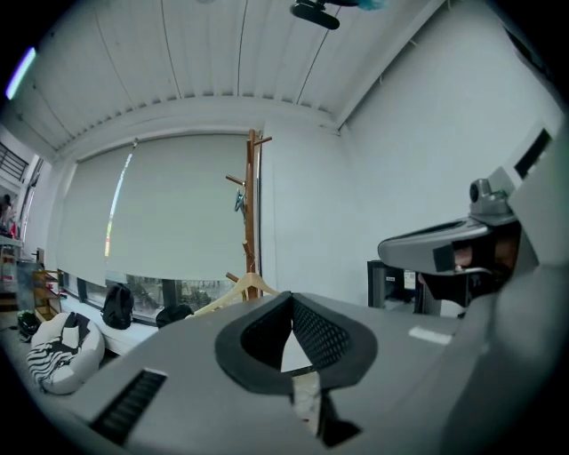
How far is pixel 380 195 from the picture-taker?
109.7cm

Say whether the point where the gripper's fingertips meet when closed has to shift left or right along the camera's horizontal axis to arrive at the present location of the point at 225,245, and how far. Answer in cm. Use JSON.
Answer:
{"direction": "left", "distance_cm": 56.0}

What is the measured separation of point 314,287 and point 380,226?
82.9cm

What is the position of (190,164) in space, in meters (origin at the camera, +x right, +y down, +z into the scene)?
(-1.041, -0.683, 1.217)

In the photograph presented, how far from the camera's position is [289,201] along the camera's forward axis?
1.145m

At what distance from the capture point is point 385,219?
1060mm

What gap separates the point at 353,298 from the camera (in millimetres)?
1109

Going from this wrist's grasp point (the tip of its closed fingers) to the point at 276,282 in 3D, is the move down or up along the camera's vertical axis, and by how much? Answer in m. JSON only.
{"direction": "down", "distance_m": 0.373}

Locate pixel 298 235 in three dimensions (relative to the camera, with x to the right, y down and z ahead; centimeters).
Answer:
(10.5, 6.8, 110.3)

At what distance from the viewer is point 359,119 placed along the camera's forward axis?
3.997 ft

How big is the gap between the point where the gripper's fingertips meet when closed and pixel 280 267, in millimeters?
943

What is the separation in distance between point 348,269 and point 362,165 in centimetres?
110.2

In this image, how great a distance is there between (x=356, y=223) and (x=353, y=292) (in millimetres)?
684

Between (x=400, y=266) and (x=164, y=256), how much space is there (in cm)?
157.5

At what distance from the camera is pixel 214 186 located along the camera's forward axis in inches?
48.82

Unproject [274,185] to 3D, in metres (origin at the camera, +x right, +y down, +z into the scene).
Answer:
(-0.099, -0.366, 1.144)

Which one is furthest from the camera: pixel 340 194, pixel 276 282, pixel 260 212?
pixel 340 194

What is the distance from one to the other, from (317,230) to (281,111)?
4.651 ft

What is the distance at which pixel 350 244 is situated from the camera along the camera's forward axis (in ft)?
3.960

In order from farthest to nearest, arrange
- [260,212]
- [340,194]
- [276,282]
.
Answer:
1. [340,194]
2. [260,212]
3. [276,282]

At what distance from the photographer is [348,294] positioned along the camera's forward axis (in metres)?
1.103

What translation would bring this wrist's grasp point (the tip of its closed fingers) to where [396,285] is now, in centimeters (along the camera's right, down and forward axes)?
(62.5, 28.3, 48.8)

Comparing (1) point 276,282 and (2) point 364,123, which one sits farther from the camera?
(2) point 364,123

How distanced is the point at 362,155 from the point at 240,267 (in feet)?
5.591

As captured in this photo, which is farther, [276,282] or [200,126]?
[200,126]

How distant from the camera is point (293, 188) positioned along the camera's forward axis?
1.181 meters
